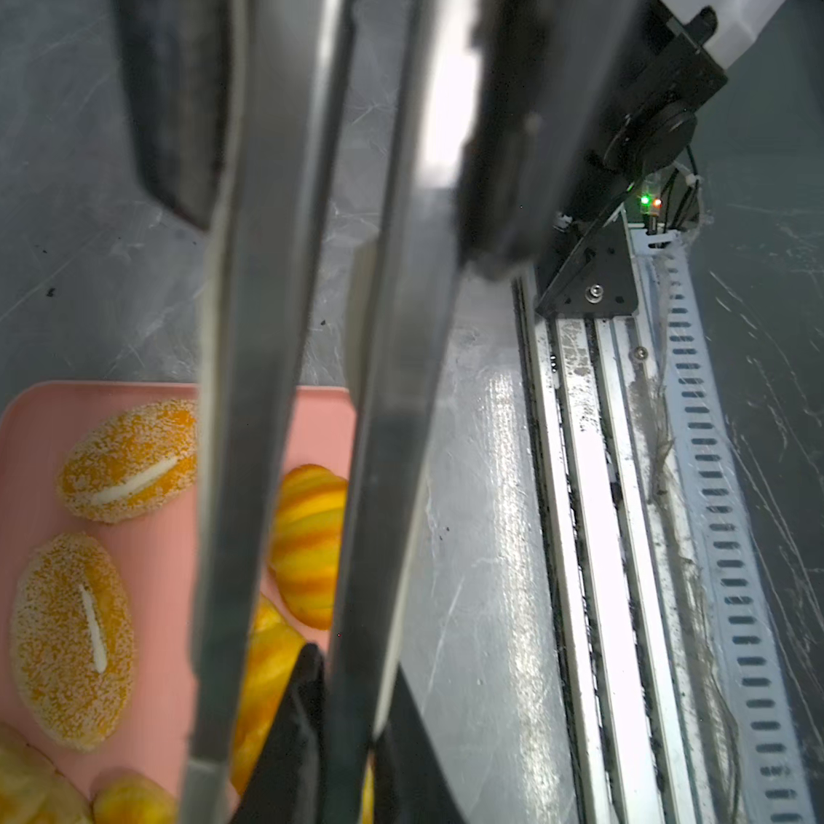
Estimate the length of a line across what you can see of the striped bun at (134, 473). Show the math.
True size ≈ 5.8 cm
Edges: (115, 415), (147, 511)
Apparent size = √((147 - 115)² + (511 - 415)²) = 101 px
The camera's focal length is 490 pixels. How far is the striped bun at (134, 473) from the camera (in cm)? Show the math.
Depth = focal length · true size / apparent size = 490 · 5.8 / 101 = 28.1 cm
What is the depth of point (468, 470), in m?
0.35
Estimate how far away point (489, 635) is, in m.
0.32
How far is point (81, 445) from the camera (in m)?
0.30
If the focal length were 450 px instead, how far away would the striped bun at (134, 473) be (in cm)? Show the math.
Depth = focal length · true size / apparent size = 450 · 5.8 / 101 = 25.8 cm
